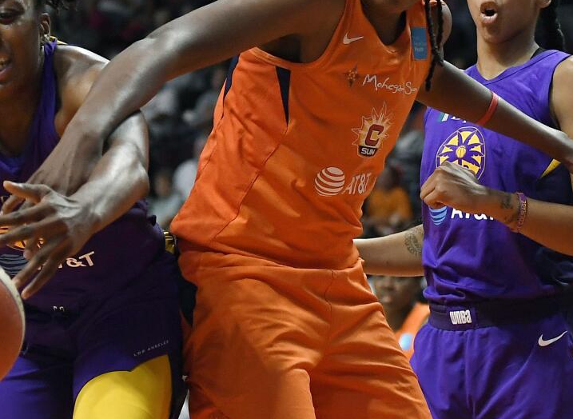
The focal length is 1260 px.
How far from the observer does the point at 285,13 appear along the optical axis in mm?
2839

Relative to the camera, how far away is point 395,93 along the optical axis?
10.5ft

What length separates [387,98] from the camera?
3.18 meters

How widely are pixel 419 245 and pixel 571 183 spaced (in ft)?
1.85

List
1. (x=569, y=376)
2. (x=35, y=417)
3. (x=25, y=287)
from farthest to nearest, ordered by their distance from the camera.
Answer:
1. (x=569, y=376)
2. (x=35, y=417)
3. (x=25, y=287)

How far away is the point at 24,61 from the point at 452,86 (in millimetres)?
1182

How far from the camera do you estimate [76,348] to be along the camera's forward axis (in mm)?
3132

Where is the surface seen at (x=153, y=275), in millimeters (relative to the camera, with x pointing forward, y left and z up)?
(3198, 338, -167)

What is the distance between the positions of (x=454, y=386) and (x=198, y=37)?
4.97 feet

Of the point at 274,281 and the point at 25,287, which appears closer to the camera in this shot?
the point at 25,287

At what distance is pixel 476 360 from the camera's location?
3.65 meters

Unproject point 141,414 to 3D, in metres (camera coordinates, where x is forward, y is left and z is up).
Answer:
(2.93, 0.34, -0.48)

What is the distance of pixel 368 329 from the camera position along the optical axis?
3.29m

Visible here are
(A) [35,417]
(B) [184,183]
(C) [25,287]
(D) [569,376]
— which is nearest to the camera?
(C) [25,287]

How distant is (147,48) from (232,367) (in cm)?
91

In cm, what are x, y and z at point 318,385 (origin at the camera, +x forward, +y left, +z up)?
(325, -8, -45)

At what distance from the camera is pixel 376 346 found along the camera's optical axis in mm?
3274

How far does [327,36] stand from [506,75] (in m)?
1.02

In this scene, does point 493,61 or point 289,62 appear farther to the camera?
point 493,61

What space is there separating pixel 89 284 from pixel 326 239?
607 mm

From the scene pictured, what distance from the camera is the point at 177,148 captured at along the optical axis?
11501 millimetres

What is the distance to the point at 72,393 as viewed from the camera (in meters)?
3.13

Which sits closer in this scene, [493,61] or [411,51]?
[411,51]
